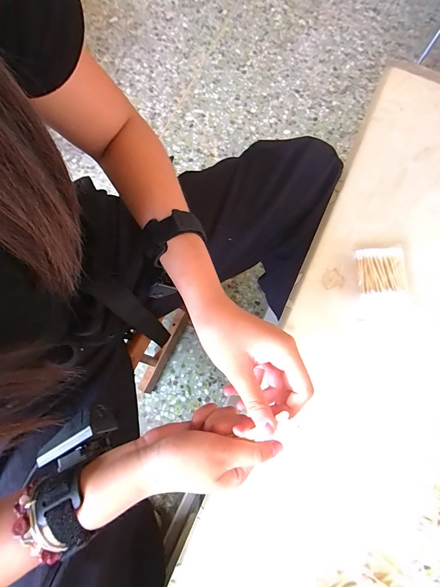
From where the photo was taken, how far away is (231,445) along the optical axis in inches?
9.08

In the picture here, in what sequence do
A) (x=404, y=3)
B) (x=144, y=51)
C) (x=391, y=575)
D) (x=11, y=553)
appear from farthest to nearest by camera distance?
(x=404, y=3)
(x=144, y=51)
(x=391, y=575)
(x=11, y=553)

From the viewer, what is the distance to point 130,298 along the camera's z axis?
35.5cm

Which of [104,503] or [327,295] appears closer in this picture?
[104,503]

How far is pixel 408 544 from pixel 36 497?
402 millimetres

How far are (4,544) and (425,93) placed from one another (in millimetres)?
749

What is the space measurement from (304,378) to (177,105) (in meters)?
0.969

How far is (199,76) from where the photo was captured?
94.6 cm

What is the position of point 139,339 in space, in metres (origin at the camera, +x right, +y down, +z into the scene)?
(-0.131, 0.075, 0.479)

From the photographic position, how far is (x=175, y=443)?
227mm

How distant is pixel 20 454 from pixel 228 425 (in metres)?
0.267

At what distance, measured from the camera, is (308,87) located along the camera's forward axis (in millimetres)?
957

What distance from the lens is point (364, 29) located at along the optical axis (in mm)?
1026

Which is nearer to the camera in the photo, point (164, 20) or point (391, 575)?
point (391, 575)

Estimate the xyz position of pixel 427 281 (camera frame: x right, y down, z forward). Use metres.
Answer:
(0.283, -0.017, 0.400)

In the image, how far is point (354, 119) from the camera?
0.937m

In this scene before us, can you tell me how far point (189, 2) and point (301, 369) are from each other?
1.334 m

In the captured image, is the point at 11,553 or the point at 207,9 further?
the point at 207,9

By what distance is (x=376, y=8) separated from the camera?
1049 millimetres

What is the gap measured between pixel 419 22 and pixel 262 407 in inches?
59.16

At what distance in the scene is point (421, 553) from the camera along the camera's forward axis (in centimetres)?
33.6

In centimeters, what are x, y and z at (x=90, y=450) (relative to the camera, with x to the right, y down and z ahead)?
(-11.4, 13.8, 25.8)

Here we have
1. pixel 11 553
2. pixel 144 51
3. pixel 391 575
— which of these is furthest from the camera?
pixel 144 51
